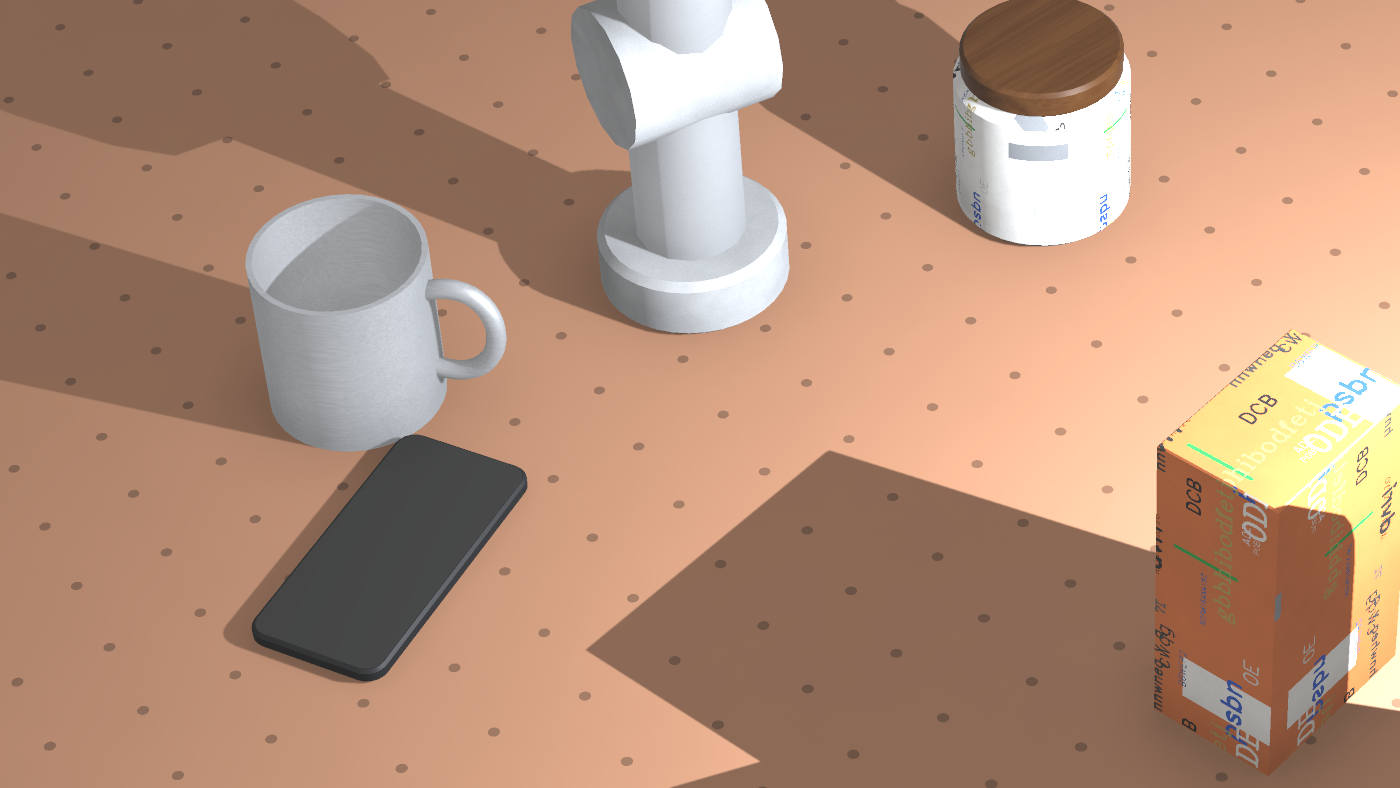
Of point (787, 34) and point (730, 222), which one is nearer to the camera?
point (730, 222)

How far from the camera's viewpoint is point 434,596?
204.9 centimetres

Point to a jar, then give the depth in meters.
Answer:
(1042, 121), 2.155 meters

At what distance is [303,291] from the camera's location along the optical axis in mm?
2169

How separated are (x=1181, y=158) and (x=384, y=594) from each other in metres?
0.501

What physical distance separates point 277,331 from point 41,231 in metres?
0.234

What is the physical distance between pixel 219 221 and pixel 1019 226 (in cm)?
42.1

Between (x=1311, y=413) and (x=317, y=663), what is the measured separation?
1.594 ft

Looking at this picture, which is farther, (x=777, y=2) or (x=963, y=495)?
(x=777, y=2)

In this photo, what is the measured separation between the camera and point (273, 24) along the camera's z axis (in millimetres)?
2390

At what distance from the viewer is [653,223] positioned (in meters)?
2.163

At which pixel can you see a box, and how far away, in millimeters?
(1277, 550), 1844 millimeters

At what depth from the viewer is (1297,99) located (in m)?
2.287

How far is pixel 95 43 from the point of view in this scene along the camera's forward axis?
2.388m

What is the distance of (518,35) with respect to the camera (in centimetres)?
236.9

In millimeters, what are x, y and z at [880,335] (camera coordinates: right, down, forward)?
(91, -29, 2174)

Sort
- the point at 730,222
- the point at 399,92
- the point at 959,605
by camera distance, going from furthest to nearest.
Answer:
the point at 399,92 > the point at 730,222 > the point at 959,605

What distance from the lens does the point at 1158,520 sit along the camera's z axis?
1893 mm

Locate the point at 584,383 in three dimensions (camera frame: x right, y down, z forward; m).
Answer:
(-0.058, -0.005, 2.162)
